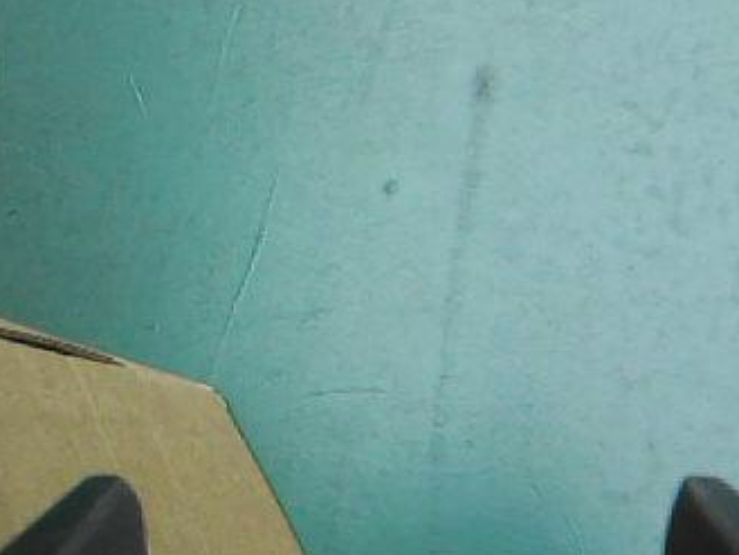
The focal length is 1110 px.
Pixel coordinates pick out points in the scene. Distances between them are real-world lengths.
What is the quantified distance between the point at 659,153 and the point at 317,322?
0.099 metres

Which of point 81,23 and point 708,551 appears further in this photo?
point 81,23

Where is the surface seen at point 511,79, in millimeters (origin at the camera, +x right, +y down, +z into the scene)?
(38, -53, 296)

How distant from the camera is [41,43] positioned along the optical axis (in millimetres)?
311

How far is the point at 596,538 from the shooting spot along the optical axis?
0.269m

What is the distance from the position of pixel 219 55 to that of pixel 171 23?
0.055 feet

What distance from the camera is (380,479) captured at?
27.7 cm

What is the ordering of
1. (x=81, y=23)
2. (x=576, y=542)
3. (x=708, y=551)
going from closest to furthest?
(x=708, y=551)
(x=576, y=542)
(x=81, y=23)

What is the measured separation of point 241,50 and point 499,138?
75 millimetres

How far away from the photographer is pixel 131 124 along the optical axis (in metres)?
0.303

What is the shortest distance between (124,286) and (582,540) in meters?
0.134

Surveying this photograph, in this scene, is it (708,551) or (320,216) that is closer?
(708,551)

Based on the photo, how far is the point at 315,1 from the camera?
30.6 cm

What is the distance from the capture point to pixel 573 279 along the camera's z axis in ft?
0.928

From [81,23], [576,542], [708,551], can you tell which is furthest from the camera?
[81,23]

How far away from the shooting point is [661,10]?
0.295 m

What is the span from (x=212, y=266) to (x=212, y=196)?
0.019m

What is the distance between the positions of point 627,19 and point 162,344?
5.92 inches

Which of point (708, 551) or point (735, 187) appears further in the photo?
point (735, 187)

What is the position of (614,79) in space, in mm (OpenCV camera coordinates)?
(65, -52, 293)

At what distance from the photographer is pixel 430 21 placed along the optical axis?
11.86 inches

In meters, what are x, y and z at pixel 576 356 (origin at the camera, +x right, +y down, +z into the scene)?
(0.052, 0.020, 0.279)

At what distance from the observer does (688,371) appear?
0.903ft
